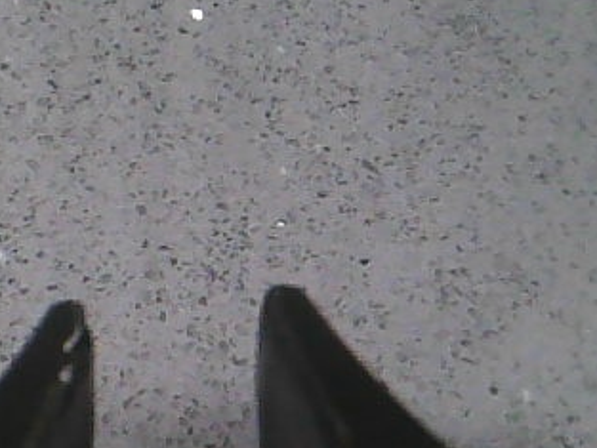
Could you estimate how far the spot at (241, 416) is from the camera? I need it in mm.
258 mm.

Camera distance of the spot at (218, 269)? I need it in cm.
27.7 cm.

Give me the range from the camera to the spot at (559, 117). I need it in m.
0.328 m.

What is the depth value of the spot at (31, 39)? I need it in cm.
30.2 cm.

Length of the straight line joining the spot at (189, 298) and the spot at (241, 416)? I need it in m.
0.036 m.

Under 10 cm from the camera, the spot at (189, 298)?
No.

